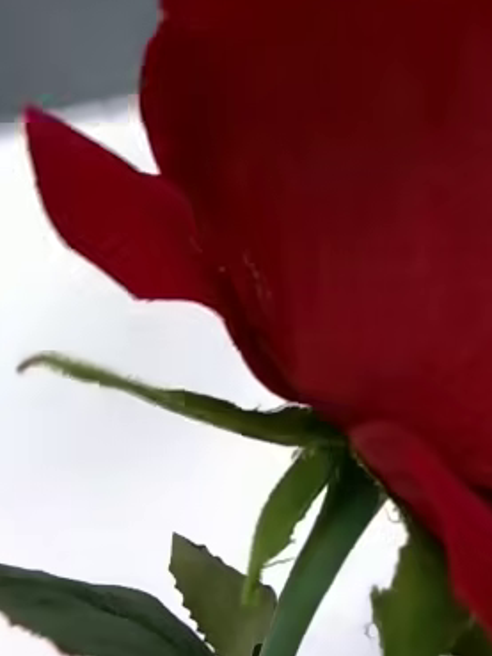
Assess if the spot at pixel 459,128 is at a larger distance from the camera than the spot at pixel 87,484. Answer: No
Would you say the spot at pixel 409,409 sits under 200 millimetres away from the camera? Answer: Yes
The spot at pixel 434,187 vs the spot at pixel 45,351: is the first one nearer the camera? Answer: Yes
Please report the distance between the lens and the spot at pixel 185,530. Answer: 322 millimetres
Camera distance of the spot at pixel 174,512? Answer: 325 millimetres
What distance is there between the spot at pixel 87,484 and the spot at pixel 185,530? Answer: 50 millimetres
